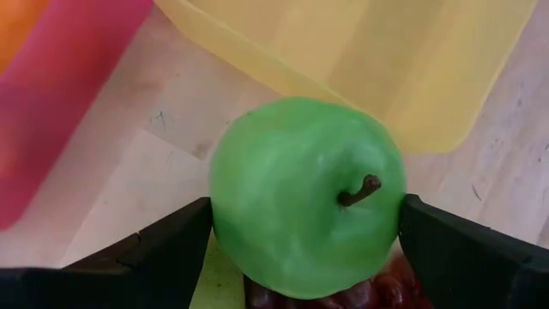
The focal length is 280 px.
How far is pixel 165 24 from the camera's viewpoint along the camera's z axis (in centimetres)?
18.4

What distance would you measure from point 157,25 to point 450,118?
211 millimetres

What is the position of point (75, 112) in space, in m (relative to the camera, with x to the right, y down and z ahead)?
(-0.123, -0.028, 0.169)

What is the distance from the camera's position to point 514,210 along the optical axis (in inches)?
7.67

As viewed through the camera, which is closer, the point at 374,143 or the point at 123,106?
the point at 374,143

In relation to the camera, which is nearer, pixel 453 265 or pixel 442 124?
pixel 453 265

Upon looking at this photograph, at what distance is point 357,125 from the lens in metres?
0.089

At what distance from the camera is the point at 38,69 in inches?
5.07

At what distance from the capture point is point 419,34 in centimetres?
19.6

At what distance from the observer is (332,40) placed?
0.191 meters

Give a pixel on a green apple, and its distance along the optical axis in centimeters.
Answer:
(299,197), 7.8 centimeters

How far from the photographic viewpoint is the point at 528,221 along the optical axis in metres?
0.195

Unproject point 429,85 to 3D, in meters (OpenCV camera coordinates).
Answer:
(0.108, -0.051, 0.195)

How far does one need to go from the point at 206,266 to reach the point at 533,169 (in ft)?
0.762

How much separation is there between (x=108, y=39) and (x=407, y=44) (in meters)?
0.194

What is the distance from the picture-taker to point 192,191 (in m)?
0.179

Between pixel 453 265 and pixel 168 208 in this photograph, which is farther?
pixel 168 208

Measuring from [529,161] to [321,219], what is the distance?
0.675ft
